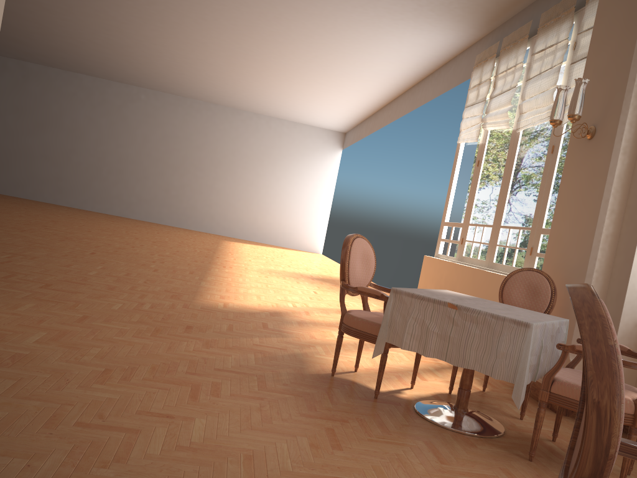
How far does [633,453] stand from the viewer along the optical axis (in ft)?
3.93

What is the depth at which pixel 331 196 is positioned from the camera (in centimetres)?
1792

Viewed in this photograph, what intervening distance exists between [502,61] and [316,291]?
3848 mm

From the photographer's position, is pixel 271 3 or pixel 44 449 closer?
pixel 44 449

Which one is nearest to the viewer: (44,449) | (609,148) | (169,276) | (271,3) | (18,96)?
(44,449)

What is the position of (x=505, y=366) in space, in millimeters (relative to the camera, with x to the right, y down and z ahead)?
(903, 585, 2666)

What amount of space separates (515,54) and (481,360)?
15.9ft

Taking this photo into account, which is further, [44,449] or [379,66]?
[379,66]

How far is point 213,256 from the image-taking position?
10129 millimetres

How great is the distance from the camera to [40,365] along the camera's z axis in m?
2.72

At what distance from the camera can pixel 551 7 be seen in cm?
579

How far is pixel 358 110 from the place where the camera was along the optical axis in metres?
14.1

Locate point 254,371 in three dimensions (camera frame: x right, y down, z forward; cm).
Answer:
(-39, 76, 331)

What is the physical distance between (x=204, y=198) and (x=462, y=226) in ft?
38.3

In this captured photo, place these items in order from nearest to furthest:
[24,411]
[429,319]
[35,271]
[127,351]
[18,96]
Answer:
1. [24,411]
2. [429,319]
3. [127,351]
4. [35,271]
5. [18,96]

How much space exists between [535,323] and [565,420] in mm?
1348

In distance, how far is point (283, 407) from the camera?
2795mm

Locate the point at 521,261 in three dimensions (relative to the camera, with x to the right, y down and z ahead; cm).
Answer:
(203, 15, 551)

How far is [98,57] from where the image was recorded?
13.9 metres

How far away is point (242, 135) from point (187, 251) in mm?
8230

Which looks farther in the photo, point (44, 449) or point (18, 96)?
point (18, 96)

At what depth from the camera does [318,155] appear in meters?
17.8

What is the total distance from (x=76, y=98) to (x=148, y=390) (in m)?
16.2
